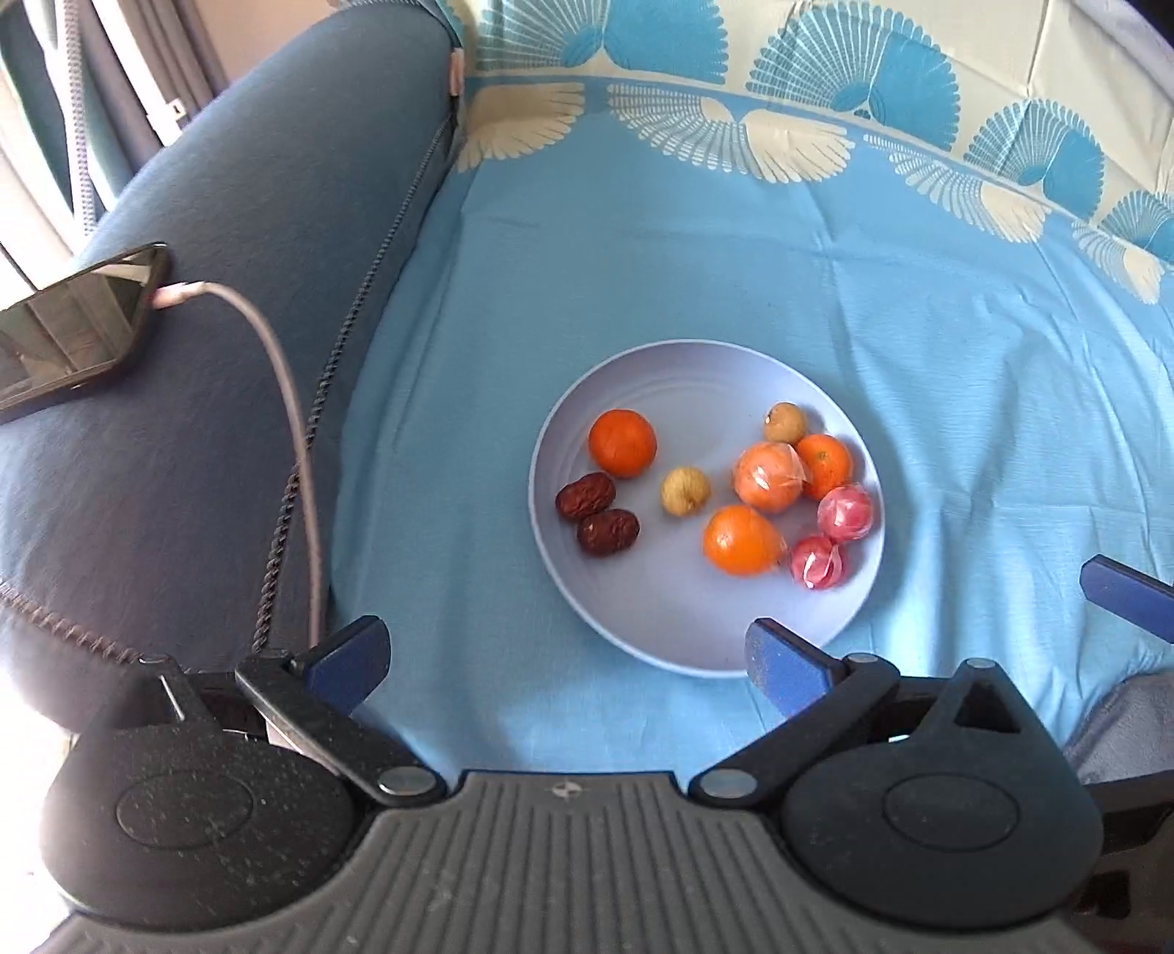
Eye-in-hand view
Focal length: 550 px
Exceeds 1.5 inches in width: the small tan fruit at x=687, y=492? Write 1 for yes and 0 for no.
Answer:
0
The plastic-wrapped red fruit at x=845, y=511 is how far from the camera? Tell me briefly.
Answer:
Roughly 10.3 inches.
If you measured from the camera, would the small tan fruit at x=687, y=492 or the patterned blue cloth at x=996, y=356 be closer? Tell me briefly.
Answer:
The small tan fruit, by the look of it.
